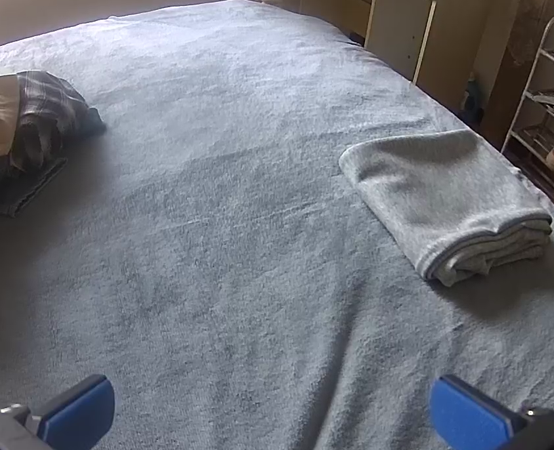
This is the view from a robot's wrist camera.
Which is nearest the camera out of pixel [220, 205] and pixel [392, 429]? Pixel [392, 429].
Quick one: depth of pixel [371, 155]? 27.7in.
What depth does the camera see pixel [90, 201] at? 25.9in.
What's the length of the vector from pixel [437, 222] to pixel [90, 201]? 18.7in.
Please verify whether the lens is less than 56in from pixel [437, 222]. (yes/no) Yes.
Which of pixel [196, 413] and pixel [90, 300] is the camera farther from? Pixel [90, 300].
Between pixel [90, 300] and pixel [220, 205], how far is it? 8.7in.
